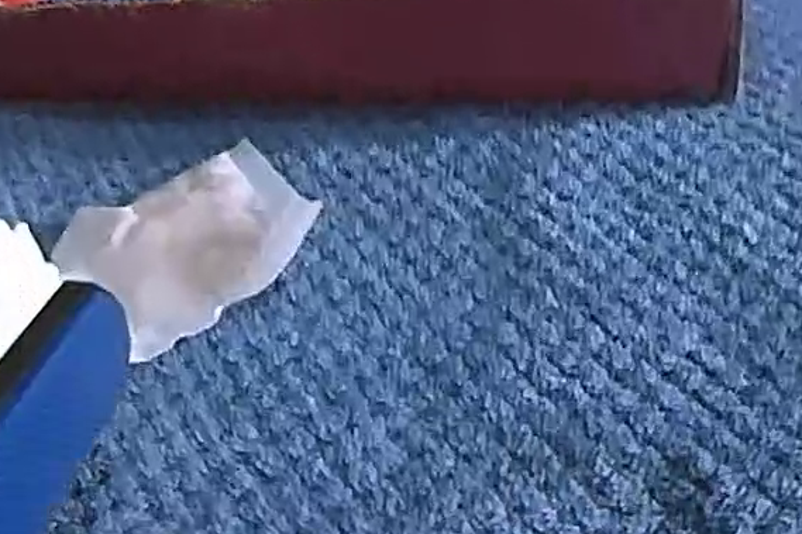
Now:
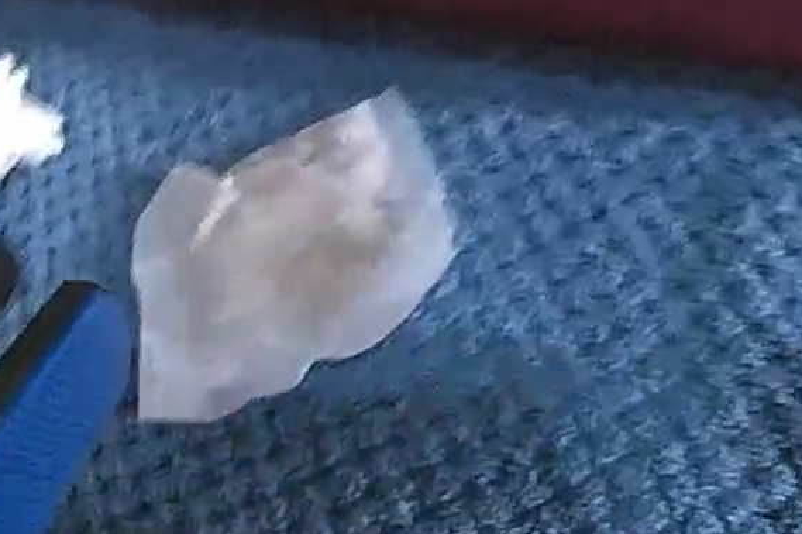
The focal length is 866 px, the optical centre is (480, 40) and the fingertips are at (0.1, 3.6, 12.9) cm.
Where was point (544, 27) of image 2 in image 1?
[352, 97]
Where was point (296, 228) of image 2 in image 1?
[190, 233]
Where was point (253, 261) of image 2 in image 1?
[159, 259]
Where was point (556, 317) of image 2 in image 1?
[398, 265]
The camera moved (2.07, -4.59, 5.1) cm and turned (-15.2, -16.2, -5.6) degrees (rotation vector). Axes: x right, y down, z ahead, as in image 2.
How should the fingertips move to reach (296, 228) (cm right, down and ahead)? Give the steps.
In image 1: (190, 233)
Lens distortion: large, but it mostly cancels out here
With the camera's turn undone = (190, 233) rotated by (15.2, 16.2, 5.6) degrees = (444, -20)
Shift in y = -20 − 228 = -248 px
Pixels from centre = -20 − 40 = -60 px
Depth = (focal length × move down − pixels from centre × move ahead) ÷ shift = (866 × (-4.59) − (-60) × 5.1) ÷ (-248) = (-3974.94 − (-306)) ÷ (-248) = -3668.94 ÷ (-248) = 14.8 cm
Right of the camera ≈ -3.3 cm
Down from the camera ≈ 3.3 cm
Offset = (right, down, depth) − fingertips = (-3.3, 3.3, 14.8) − (0.1, 3.6, 12.9) = (-3.4, -0.3, 1.9) cm
Is that point where the fingertips would close? no
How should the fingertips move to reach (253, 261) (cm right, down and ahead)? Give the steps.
In image 1: (159, 259)
Lens distortion: large, but it mostly cancels out here
With the camera's turn undone = (159, 259) rotated by (15.2, 16.2, 5.6) degrees = (416, 0)
Shift in y = 0 − 261 = -261 px
Pixels from centre = 0 − 40 = -40 px
Depth = (focal length × move down − pixels from centre × move ahead) ÷ shift = (866 × (-4.59) − (-40) × 5.1) ÷ (-261) = (-3974.94 − (-204)) ÷ (-261) = -3770.94 ÷ (-261) = 14.4 cm
Right of the camera ≈ -4.0 cm
Down from the camera ≈ 3.9 cm
Offset = (right, down, depth) − fingertips = (-4.0, 3.9, 14.4) − (0.1, 3.6, 12.9) = (-4.1, 0.3, 1.5) cm
Is that point where the fingertips would close? maybe
